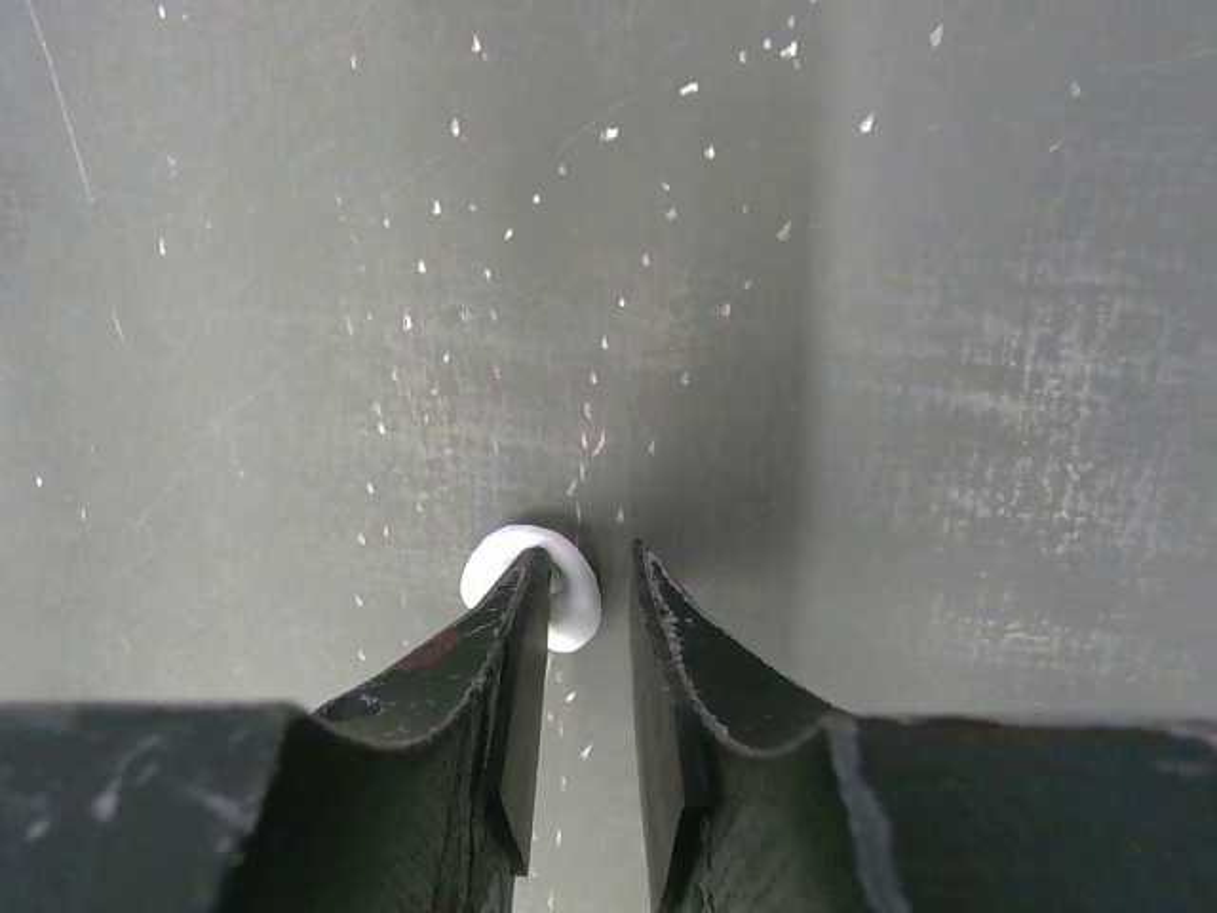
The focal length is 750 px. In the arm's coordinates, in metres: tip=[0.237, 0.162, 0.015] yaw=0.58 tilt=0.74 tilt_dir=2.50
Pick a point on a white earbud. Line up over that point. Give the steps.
White earbud: at (573, 607)
Going straight down, the gripper lands at: (594, 558)
Error right in the image ≈ -0.004 m
Error up in the image ≈ -0.011 m
Image right, in the arm's axes = (cos(yaw), sin(yaw)) = (cos(0.58), sin(0.58)) = (0.836, 0.548)
Image up, in the arm's axes = (-sin(yaw), cos(yaw)) = (-0.548, 0.836)
Move = error right × image right + error up × image up = -0.004 × (0.836, 0.548) + (-0.011) × (-0.548, 0.836) = (0.003, -0.011) m
Goal = tip + move = (0.237, 0.162) + (0.003, -0.011) = (0.240, 0.151) m
Distance to move = √(0.003² + (-0.011)²) = 0.011 m
Already lined up (within 0.02 m)? 0.011 < 0.02, so yes
